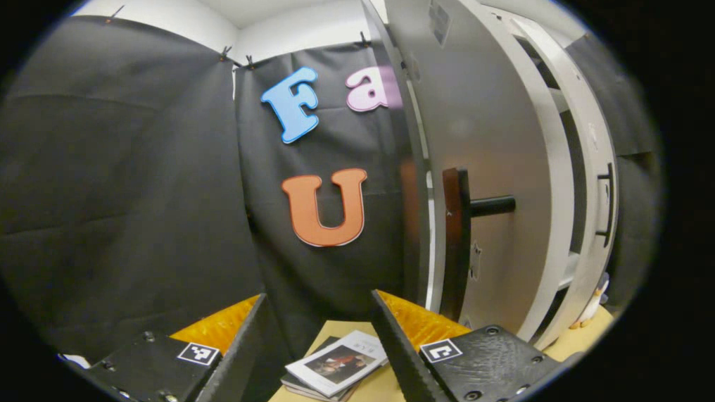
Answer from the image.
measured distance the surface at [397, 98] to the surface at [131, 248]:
30 in
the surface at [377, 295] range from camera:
6 in
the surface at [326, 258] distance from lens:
34 in
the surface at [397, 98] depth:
13 in
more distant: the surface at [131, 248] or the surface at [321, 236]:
the surface at [321, 236]
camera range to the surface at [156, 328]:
14 in
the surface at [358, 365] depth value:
17 in
